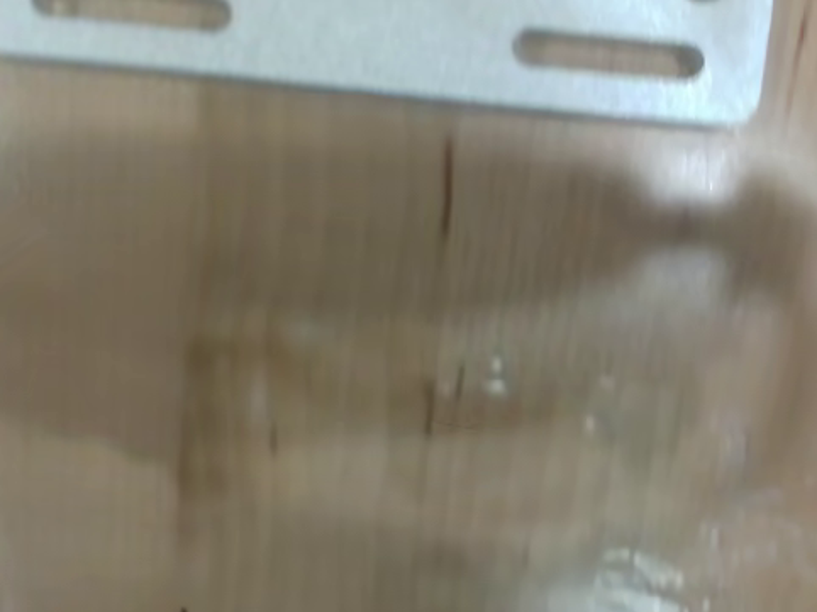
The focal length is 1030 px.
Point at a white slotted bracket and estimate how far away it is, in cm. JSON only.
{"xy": [361, 41], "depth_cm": 15.5}
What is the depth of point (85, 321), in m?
0.170
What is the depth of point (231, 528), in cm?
18.1
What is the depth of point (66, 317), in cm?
17.0
